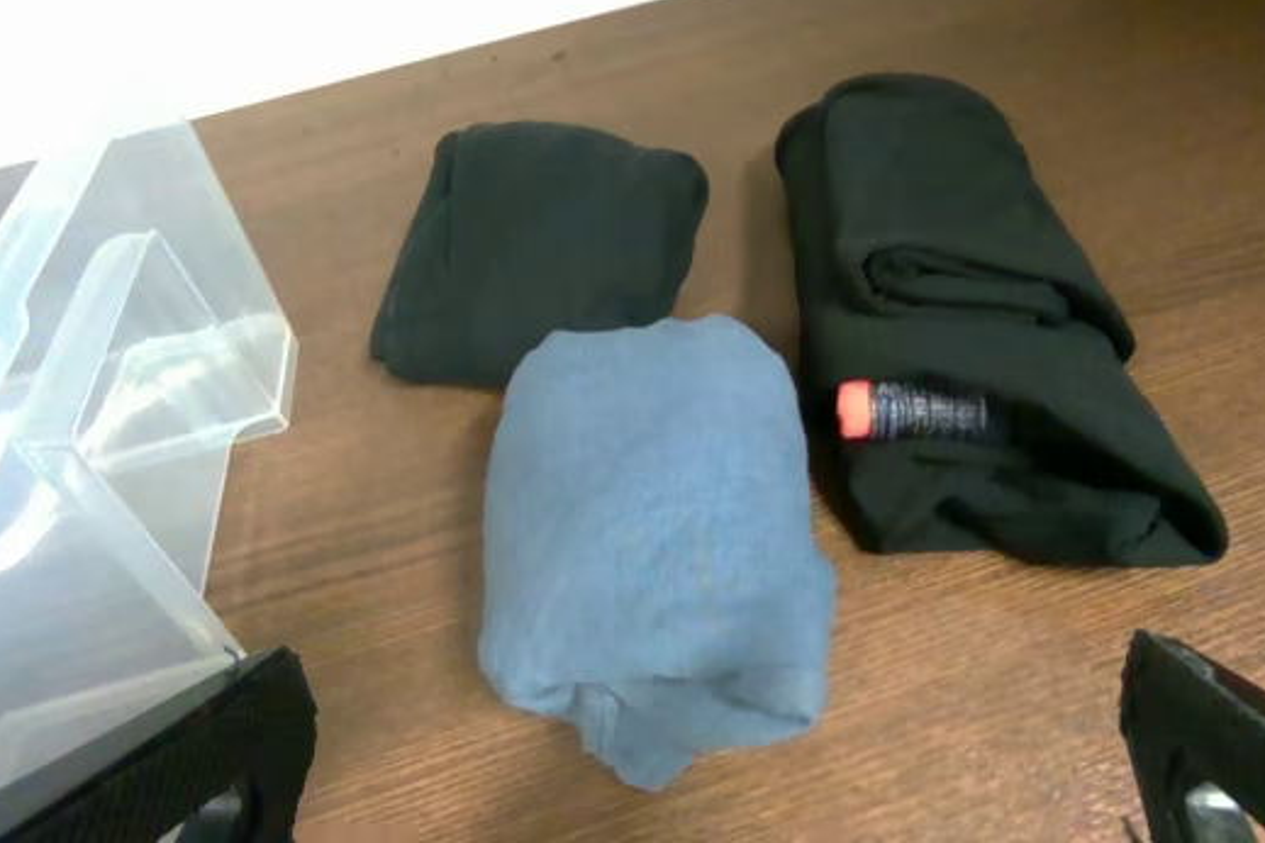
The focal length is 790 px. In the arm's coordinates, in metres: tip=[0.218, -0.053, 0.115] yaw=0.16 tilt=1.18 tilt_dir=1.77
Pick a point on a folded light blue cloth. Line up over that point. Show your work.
Folded light blue cloth: at (642, 527)
Going straight down, the gripper lands: below the picture
Error right in the picture: about -0.018 m
Error up in the picture: about 0.070 m
Picture right, in the arm's axes = (cos(yaw), sin(yaw)) = (cos(0.16), sin(0.16)) = (0.987, 0.159)
Picture up, in the arm's axes = (-sin(yaw), cos(yaw)) = (-0.159, 0.987)
Move = error right * picture right + error up * picture up = -0.018 * (0.987, 0.159) + 0.070 * (-0.159, 0.987) = (-0.029, 0.066) m
Target = tip + move = (0.218, -0.053) + (-0.029, 0.066) = (0.189, 0.013) m
Length of the move = sqrt((-0.029)^2 + 0.066^2) = 0.072 m
Lined up already (within 0.02 m)? 0.072 >= 0.02, so no
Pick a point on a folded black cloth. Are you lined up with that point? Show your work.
Folded black cloth: at (532, 244)
Going straight down, the gripper lands: below the picture
Error right in the picture: about -0.068 m
Error up in the picture: about 0.207 m
Picture right, in the arm's axes = (cos(yaw), sin(yaw)) = (cos(0.16), sin(0.16)) = (0.987, 0.159)
Picture up, in the arm's axes = (-sin(yaw), cos(yaw)) = (-0.159, 0.987)
Move = error right * picture right + error up * picture up = -0.068 * (0.987, 0.159) + 0.207 * (-0.159, 0.987) = (-0.100, 0.193) m
Target = tip + move = (0.218, -0.053) + (-0.100, 0.193) = (0.118, 0.140) m
Length of the move = sqrt((-0.100)^2 + 0.193^2) = 0.217 m
Lined up (within 0.02 m)? 0.217 >= 0.02, so no
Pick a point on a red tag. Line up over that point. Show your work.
Red tag: at (856, 410)
Going straight down, the gripper lands: below the picture
Error right in the picture: about 0.043 m
Error up in the picture: about 0.127 m
Picture right, in the arm's axes = (cos(yaw), sin(yaw)) = (cos(0.16), sin(0.16)) = (0.987, 0.159)
Picture up, in the arm's axes = (-sin(yaw), cos(yaw)) = (-0.159, 0.987)
Move = error right * picture right + error up * picture up = 0.043 * (0.987, 0.159) + 0.127 * (-0.159, 0.987) = (0.022, 0.132) m
Target = tip + move = (0.218, -0.053) + (0.022, 0.132) = (0.240, 0.079) m
Length of the move = sqrt(0.022^2 + 0.132^2) = 0.134 m
Lined up already (within 0.02 m)? 0.134 >= 0.02, so no
